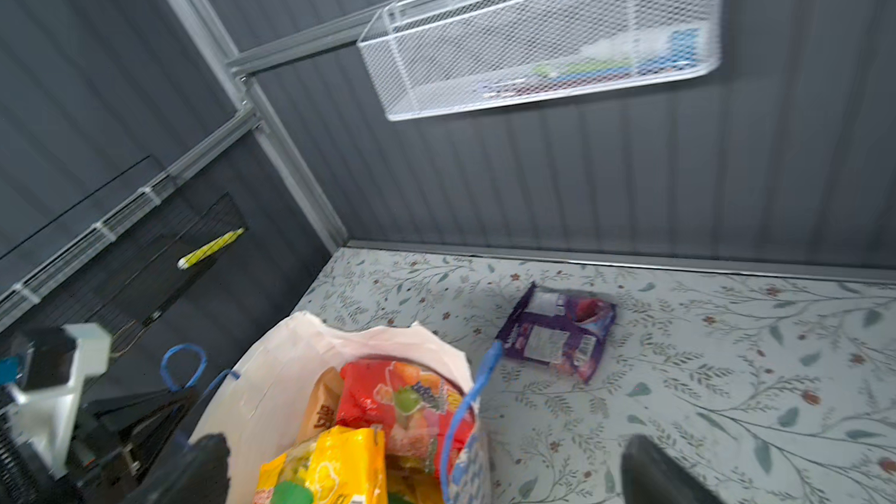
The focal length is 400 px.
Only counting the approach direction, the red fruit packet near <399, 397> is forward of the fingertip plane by 24.0cm.
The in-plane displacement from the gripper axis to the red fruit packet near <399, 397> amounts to 2.2cm to the left and 25.0cm down.
